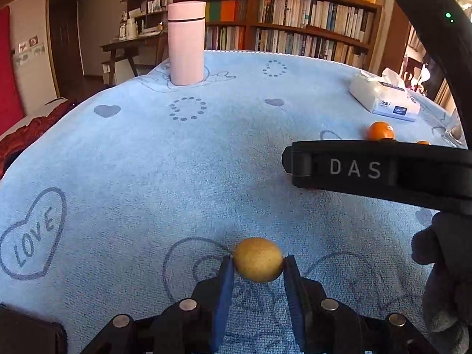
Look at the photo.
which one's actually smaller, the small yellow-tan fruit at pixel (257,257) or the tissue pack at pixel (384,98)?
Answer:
small yellow-tan fruit
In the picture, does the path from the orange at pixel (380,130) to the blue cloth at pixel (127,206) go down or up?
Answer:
down
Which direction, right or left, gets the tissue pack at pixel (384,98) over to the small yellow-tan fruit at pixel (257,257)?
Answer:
left
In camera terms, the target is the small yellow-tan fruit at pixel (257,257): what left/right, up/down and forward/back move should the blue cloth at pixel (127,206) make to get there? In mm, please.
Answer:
right 99, down 25, back 42
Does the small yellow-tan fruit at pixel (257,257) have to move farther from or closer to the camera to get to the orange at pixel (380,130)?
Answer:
farther
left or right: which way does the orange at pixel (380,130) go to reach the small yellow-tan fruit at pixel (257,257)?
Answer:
left
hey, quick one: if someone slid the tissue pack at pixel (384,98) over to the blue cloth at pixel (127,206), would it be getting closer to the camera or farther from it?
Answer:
closer
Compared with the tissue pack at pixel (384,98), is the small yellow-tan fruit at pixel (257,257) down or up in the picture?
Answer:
down
